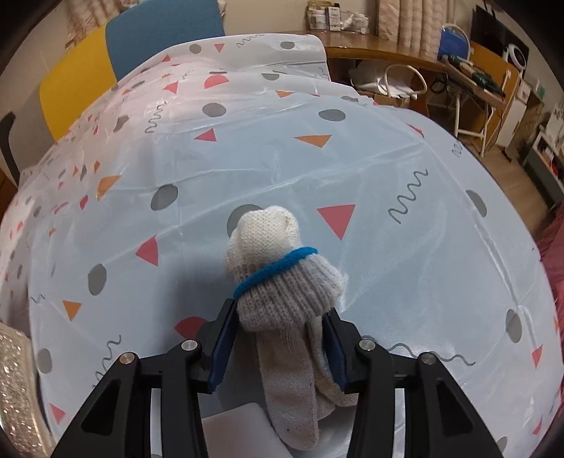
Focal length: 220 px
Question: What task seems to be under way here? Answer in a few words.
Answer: Gripping a knitted bundle

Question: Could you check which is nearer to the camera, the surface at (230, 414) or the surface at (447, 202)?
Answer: surface at (230, 414)

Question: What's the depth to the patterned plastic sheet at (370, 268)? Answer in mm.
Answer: 127

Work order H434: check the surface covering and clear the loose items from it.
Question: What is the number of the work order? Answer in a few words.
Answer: H434

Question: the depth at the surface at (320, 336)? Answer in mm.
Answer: 87

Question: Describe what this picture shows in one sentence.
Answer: Two black gripper fingers reach around a pale knitted bundle with a blue band, lying on a pale patterned covering, with a cluttered wooden desk in the background.

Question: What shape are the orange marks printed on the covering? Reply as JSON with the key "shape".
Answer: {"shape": "triangle"}

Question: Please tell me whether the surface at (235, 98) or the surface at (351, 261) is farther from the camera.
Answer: surface at (235, 98)

